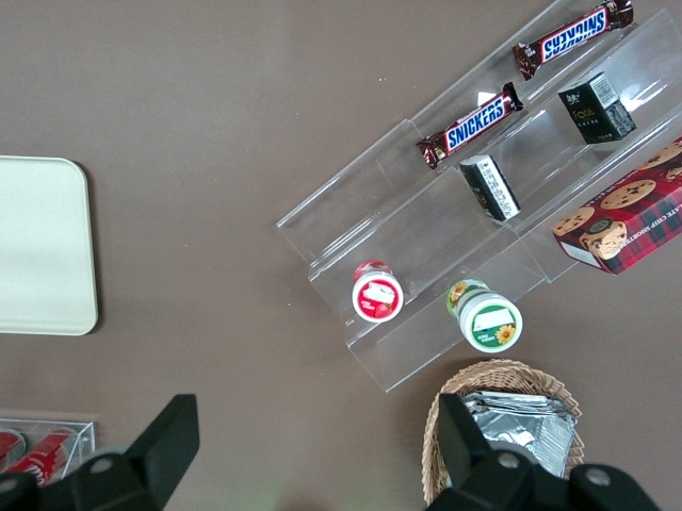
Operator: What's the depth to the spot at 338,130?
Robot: About 574 mm
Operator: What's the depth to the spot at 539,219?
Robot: About 490 mm
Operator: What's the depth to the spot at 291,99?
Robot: About 565 mm
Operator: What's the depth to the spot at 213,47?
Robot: About 550 mm
